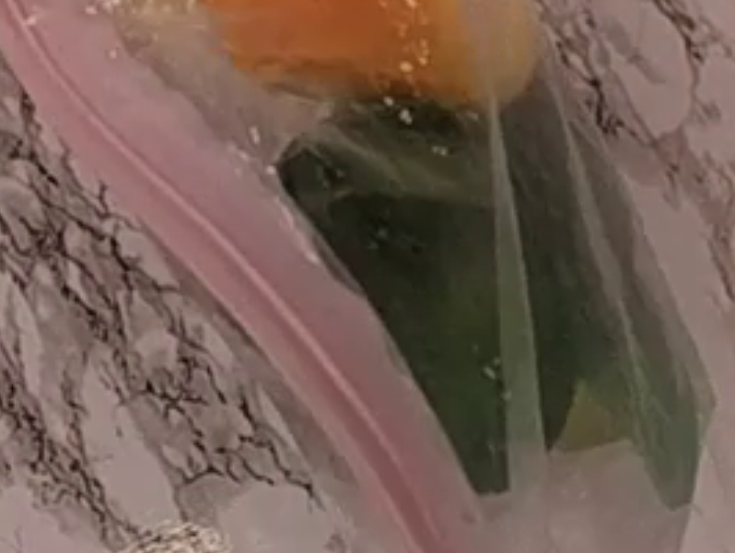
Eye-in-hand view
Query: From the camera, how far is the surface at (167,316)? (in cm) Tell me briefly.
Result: 39.0 centimetres, roughly.
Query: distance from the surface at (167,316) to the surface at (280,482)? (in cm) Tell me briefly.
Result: Just about 8.2 centimetres.
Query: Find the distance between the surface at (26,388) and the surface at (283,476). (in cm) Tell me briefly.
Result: approx 11.1 centimetres
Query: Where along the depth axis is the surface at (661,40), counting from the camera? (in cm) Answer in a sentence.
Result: It's 47.7 centimetres away.
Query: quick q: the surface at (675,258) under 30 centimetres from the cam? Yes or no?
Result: no
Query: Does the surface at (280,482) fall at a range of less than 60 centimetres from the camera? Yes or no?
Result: yes
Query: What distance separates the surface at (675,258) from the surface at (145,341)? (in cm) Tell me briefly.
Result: Approximately 24.6 centimetres.
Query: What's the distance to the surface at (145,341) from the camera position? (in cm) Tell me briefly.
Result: Roughly 38.5 centimetres from the viewpoint.
